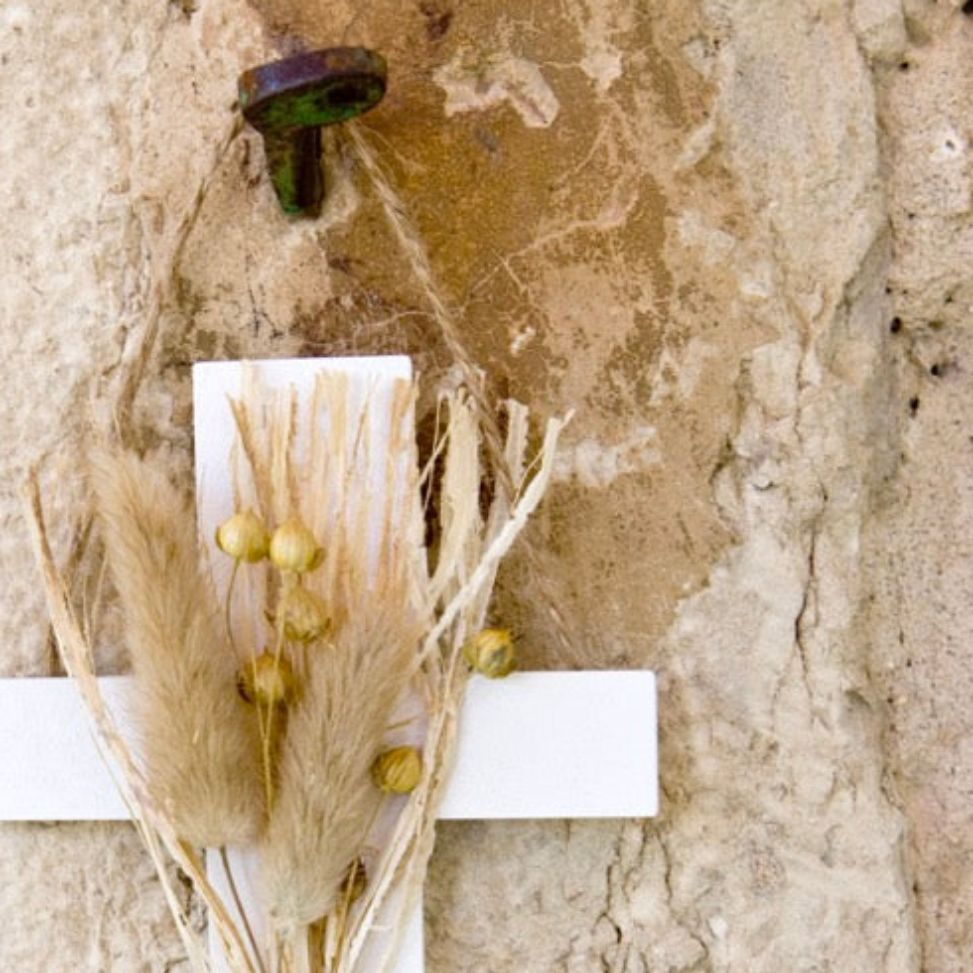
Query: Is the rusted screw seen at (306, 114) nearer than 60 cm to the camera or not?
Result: yes
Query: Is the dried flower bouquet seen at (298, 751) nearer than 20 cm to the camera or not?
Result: no
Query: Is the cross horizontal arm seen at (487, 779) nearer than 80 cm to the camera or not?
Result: yes
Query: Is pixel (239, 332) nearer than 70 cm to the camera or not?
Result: yes
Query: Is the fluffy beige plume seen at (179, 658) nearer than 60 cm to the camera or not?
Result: yes
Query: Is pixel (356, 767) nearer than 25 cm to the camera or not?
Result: no
